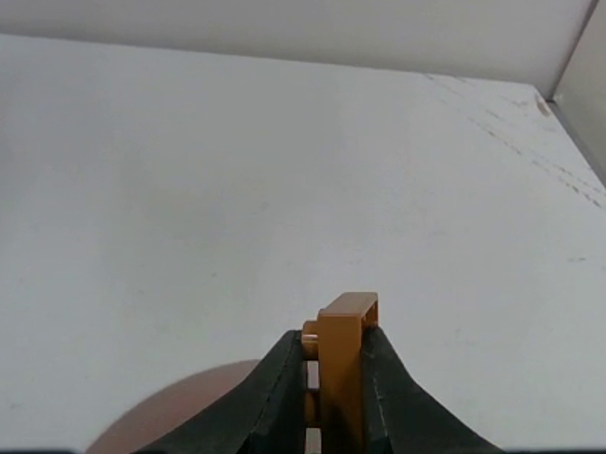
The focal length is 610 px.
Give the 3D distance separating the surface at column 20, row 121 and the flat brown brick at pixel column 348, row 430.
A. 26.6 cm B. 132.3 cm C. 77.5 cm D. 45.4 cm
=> D
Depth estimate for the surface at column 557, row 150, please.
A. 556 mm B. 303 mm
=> A
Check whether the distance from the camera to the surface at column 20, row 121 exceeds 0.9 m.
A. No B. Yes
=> A
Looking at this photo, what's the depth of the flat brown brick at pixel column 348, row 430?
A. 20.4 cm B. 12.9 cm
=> B
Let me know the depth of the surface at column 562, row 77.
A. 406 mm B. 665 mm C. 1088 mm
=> B
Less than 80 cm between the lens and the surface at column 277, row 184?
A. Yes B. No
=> A
